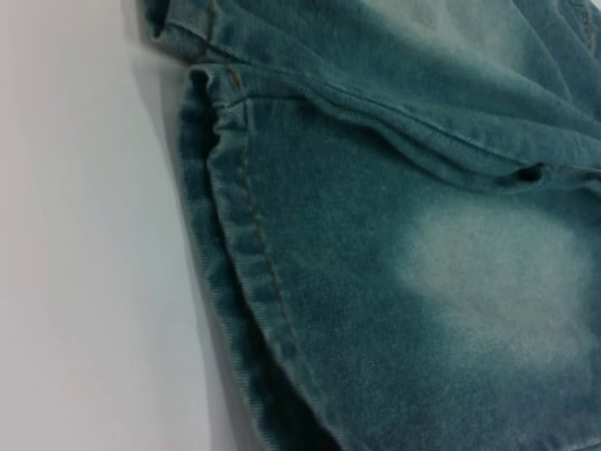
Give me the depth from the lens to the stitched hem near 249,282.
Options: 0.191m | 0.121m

0.191m

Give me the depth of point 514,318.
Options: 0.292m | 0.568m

0.292m

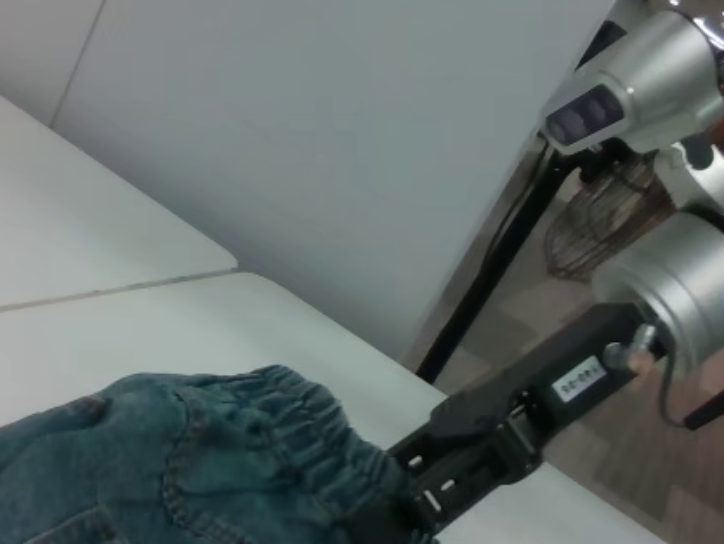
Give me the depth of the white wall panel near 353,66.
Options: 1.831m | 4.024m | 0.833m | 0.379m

0.833m

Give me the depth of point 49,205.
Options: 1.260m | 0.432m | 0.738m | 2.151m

0.738m

